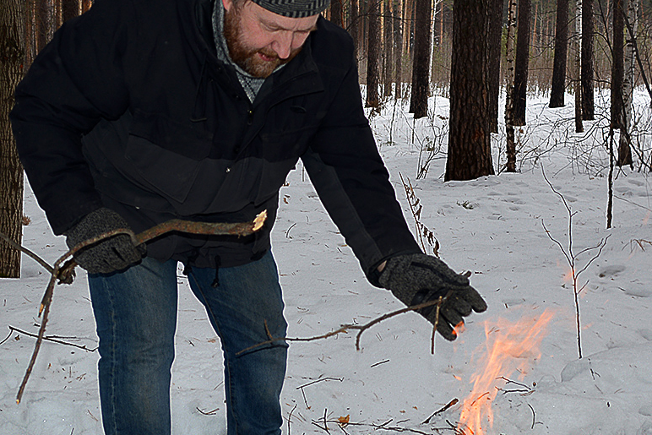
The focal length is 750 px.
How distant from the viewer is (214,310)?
265 cm

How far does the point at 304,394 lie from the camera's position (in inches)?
143

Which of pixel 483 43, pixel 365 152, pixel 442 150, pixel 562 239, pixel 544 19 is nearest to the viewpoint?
pixel 365 152

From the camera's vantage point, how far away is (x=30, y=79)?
7.13ft

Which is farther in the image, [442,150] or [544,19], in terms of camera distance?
[544,19]

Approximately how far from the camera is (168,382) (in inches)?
94.6

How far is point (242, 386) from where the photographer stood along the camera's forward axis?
2.68m

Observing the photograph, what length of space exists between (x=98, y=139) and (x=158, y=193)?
0.82ft

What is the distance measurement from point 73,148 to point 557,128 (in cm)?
1352

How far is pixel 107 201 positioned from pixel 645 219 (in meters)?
5.92

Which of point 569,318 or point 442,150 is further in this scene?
point 442,150

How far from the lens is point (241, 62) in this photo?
230 centimetres

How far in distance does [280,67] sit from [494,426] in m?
1.82

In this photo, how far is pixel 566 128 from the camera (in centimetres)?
1415

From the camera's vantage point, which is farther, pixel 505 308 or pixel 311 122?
pixel 505 308

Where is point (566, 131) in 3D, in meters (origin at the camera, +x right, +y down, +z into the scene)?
(4.22, -1.50, 13.47)

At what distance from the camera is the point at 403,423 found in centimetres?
337

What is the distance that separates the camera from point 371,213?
255cm

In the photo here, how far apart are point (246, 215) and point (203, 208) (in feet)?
0.60

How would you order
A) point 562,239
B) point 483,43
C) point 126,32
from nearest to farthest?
point 126,32 < point 562,239 < point 483,43

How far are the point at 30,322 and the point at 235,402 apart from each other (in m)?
1.97

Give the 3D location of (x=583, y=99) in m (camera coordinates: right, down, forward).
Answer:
(4.96, -2.26, 14.86)

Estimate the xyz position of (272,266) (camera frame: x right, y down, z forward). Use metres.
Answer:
(-0.19, 0.18, 2.70)
